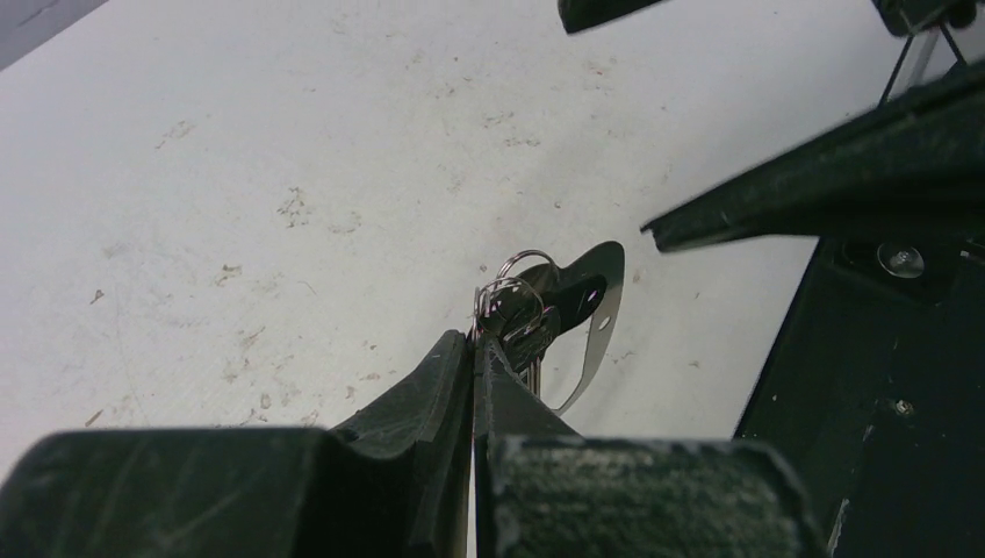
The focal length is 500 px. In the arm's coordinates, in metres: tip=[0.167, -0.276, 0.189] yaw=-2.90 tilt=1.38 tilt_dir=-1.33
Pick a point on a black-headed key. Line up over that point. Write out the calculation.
Black-headed key: at (555, 307)
Spot straight below the gripper: (486, 452)
Error right in the image ≈ 0.025 m
Error up in the image ≈ 0.010 m
Image right, in the arm's axes = (cos(yaw), sin(yaw)) = (cos(-2.90), sin(-2.90)) = (-0.971, -0.239)
Image up, in the arm's axes = (-sin(yaw), cos(yaw)) = (0.239, -0.971)
Move = error right × image right + error up × image up = 0.025 × (-0.971, -0.239) + 0.010 × (0.239, -0.971) = (-0.022, -0.016) m
Goal = tip + move = (0.167, -0.276) + (-0.022, -0.016) = (0.145, -0.292) m
Length of the move = √((-0.022)² + (-0.016)²) = 0.027 m
Already lined up (within 0.02 m)? 0.027 ≥ 0.02, so no
